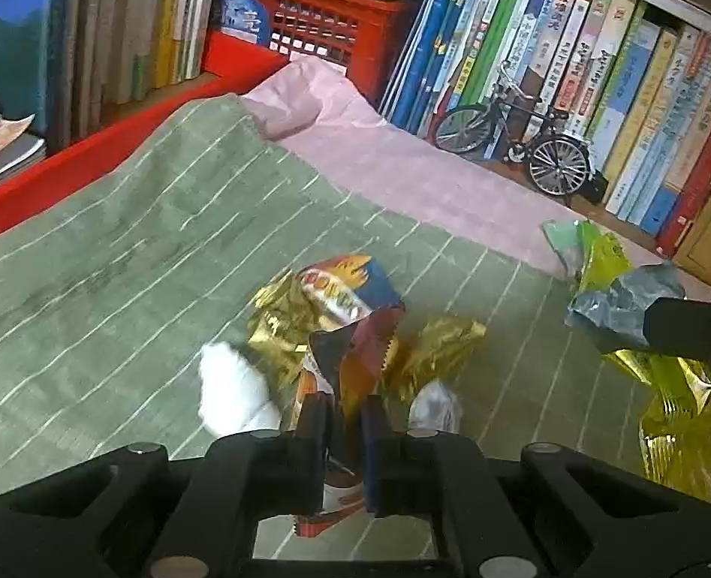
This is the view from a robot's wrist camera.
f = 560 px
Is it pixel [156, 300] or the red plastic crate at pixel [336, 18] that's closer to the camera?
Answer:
Pixel [156, 300]
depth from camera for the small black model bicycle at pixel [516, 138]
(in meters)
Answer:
About 0.570 m
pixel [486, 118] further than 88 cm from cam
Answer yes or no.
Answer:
No
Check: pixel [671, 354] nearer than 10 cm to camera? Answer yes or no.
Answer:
No
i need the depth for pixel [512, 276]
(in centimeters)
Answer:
About 44.1 cm
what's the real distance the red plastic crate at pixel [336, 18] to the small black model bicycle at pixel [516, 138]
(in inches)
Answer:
About 9.0 in
